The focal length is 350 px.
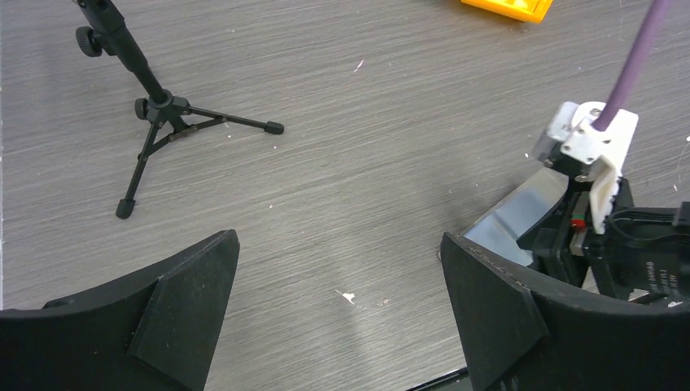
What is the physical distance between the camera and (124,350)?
0.07m

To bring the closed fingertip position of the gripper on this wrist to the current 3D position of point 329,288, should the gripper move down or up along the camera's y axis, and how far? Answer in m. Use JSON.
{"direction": "down", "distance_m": 0.076}

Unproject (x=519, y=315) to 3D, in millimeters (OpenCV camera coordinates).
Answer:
(42, 29, 85)

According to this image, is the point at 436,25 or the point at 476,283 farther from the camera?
the point at 436,25

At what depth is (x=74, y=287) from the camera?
1.128 ft

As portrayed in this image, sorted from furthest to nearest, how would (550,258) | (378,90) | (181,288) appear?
(378,90) → (550,258) → (181,288)

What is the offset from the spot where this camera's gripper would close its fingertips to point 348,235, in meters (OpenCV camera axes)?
(0.007, 0.024, 0.231)

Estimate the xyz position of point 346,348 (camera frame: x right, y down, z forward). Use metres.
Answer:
(0.001, 0.147, 0.341)

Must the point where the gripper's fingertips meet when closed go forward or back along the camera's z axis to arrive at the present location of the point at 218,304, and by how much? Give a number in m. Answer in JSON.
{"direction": "back", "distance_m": 0.023}

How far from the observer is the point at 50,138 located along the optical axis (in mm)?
397

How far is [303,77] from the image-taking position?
0.45 m

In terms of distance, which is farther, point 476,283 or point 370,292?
point 370,292

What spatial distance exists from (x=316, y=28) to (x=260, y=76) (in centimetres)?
10.8

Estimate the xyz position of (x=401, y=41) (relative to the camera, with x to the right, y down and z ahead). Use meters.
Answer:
(0.078, -0.211, 0.480)

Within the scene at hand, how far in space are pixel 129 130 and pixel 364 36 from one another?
0.32 m

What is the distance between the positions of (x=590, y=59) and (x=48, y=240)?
0.71 metres

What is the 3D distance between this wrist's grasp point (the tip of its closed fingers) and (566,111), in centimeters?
17.6

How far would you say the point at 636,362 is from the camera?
0.05 meters

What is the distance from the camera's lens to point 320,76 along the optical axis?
1.481 ft

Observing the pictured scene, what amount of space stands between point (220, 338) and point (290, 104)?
0.895ft

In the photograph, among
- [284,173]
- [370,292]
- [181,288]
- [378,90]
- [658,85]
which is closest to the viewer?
[181,288]

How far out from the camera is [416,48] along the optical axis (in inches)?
18.81

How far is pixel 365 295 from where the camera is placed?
359 millimetres

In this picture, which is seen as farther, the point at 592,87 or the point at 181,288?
the point at 592,87

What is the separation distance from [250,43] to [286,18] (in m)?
0.06

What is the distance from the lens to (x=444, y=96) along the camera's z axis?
0.45m

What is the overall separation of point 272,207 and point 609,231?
0.30 meters
